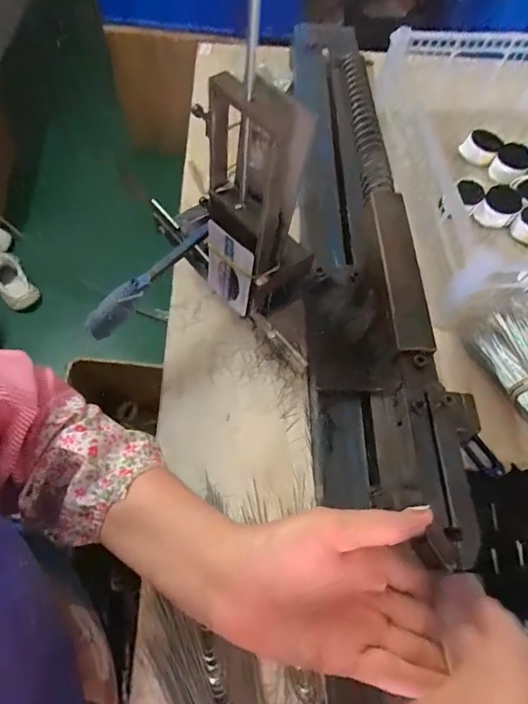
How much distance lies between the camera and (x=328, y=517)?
23.9 cm

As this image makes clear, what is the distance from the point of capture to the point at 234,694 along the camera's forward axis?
0.333m

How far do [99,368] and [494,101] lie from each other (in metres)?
0.840

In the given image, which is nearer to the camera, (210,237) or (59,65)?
(210,237)

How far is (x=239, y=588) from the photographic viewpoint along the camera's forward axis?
23.2 centimetres

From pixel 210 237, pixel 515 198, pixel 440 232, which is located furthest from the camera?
pixel 515 198

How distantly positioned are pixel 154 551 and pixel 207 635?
6.19 inches

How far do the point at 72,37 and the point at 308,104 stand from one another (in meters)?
0.386

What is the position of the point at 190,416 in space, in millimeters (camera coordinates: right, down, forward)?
(-77, 68, 444)

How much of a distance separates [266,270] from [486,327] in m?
0.282

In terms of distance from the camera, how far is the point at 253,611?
0.229m

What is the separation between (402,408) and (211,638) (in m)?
0.249

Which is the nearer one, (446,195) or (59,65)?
(446,195)

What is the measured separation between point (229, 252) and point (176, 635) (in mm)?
330

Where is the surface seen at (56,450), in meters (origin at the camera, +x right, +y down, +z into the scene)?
(-0.140, 0.067, 0.278)

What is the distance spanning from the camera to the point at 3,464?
26.4 cm

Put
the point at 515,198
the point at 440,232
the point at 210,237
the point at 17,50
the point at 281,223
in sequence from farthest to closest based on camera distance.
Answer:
the point at 17,50
the point at 515,198
the point at 440,232
the point at 210,237
the point at 281,223

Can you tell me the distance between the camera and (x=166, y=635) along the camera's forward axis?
356 mm

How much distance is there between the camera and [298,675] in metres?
0.354

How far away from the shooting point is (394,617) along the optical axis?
0.250 metres

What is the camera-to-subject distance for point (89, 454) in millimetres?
277

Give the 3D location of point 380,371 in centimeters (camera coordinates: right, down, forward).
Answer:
(11.1, 1.9, 42.6)
